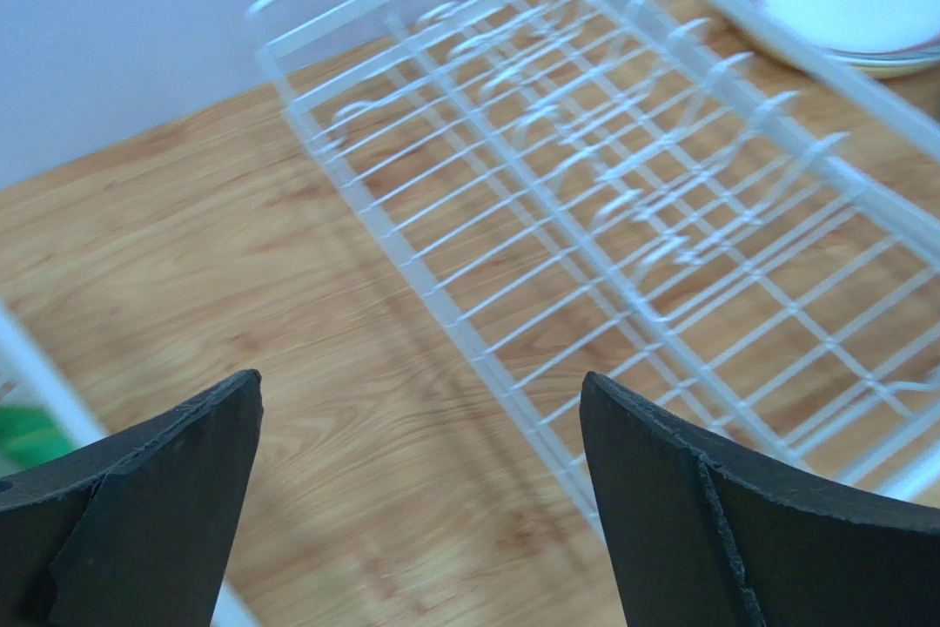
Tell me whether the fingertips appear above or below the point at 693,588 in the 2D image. Above.
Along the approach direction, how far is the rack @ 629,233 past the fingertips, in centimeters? About 22.7 centimeters.
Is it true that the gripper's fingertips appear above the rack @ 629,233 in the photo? No.
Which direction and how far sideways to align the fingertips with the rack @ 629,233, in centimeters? Right: 14.7 centimeters.
